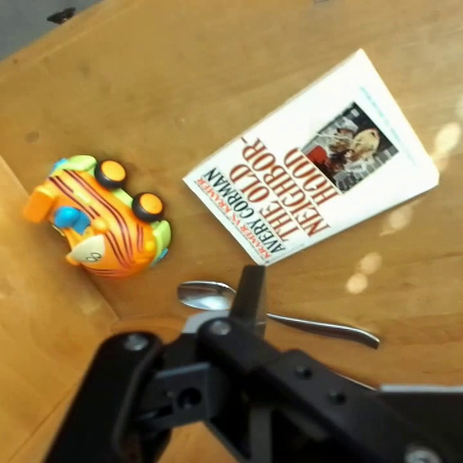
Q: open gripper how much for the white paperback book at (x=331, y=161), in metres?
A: 0.108 metres
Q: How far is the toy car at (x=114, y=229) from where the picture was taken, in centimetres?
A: 41.2 centimetres
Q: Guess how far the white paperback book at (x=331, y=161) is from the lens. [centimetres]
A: 34.9 centimetres
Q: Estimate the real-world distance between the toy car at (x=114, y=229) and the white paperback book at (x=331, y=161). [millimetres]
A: 203 millimetres
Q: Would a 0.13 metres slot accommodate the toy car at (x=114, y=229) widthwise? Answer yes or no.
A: Yes
